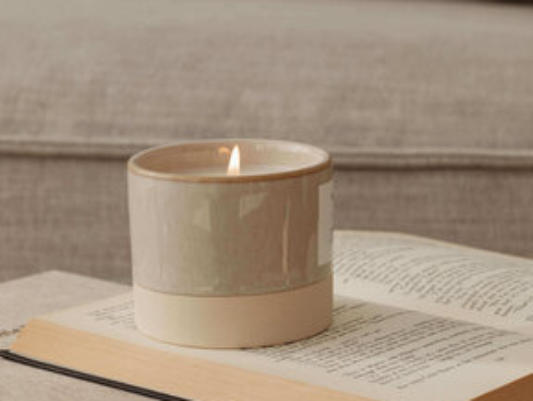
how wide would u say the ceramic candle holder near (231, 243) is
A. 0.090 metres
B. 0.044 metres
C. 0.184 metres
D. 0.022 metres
A
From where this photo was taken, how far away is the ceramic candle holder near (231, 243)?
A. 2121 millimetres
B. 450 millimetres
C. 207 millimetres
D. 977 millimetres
D
